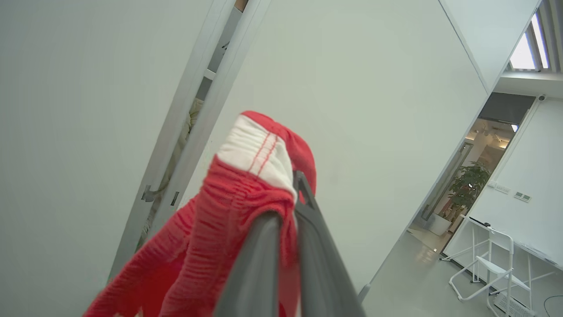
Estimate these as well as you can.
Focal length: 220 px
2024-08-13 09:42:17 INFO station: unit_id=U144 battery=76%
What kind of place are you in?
An indoor room, like an office

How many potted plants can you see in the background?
There is one potted plant.

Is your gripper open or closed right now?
Closed on the red fabric

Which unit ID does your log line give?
The log line gives the unit ID as U144.

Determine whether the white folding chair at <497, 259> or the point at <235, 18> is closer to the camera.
It looks like the point at <235, 18> is nearer.

